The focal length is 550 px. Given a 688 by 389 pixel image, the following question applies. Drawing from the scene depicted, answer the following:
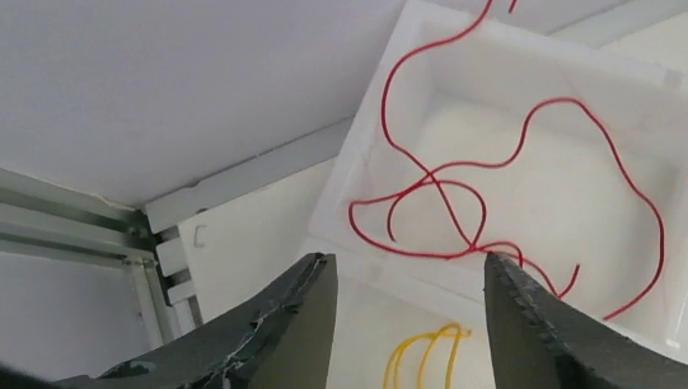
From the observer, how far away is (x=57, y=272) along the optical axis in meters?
0.335

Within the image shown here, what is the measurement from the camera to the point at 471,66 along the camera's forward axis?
276mm

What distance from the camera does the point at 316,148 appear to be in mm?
351

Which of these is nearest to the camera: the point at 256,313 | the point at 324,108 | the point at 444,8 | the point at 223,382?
the point at 223,382

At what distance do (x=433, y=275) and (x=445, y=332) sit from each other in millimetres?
79

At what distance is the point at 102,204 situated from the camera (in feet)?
1.161

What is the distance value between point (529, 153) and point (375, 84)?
107 mm

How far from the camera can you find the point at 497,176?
12.05 inches

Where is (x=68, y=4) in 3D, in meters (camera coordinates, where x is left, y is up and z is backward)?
(0.096, 0.067, -0.208)

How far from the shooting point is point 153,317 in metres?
0.379

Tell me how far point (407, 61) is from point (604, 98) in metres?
0.095

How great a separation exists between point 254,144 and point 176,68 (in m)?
0.094

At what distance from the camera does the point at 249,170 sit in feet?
1.183

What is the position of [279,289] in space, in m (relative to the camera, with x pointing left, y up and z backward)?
(0.013, -0.019, -0.114)

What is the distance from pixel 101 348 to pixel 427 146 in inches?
8.99

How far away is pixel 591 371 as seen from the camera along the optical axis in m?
0.066

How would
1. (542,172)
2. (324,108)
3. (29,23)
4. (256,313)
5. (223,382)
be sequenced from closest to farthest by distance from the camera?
1. (223,382)
2. (256,313)
3. (29,23)
4. (542,172)
5. (324,108)

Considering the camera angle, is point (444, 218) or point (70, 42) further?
point (444, 218)

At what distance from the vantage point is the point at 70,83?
24.8cm

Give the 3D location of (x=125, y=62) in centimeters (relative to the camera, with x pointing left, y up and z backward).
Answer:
(9.1, 5.6, -24.7)

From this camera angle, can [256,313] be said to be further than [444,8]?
No

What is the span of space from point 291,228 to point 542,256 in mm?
145

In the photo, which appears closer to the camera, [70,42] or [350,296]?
[70,42]
